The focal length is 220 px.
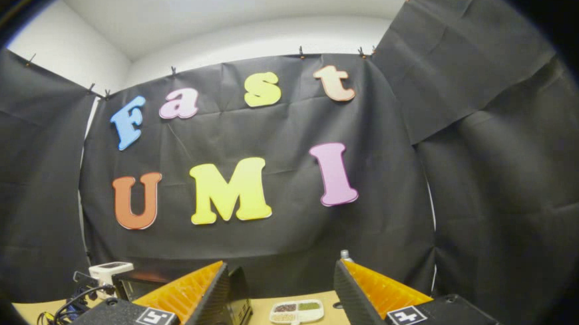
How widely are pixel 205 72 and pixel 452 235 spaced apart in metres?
1.55

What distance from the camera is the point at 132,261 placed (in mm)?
729

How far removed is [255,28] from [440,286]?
99.59 inches

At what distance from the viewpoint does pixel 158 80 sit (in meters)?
1.08

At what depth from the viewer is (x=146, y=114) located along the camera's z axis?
998 mm

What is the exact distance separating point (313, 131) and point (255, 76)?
1.600ft

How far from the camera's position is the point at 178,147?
953mm

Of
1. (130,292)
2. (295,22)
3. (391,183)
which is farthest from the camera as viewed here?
(295,22)

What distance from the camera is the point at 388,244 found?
780 mm

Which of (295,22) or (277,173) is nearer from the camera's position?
(277,173)

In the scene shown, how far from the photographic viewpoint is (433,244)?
0.73 m

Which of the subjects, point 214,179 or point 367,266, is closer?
point 367,266

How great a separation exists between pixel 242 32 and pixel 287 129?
148.4 centimetres

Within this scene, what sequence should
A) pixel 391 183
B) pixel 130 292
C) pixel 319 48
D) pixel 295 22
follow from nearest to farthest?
pixel 130 292 → pixel 391 183 → pixel 319 48 → pixel 295 22

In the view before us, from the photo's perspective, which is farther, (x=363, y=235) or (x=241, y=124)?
(x=241, y=124)

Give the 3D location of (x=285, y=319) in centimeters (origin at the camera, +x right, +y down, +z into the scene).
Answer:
(-0.5, 48.6, 44.0)

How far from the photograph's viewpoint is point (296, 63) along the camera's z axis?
1.13m

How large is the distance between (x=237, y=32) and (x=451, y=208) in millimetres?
2216

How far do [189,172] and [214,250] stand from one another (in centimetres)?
41.7

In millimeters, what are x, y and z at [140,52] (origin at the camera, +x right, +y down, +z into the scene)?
(-1625, -1483, 1663)

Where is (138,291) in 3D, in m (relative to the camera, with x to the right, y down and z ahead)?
(-0.415, 0.391, 0.371)

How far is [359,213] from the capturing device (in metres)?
0.84

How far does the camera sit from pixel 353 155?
0.92 m
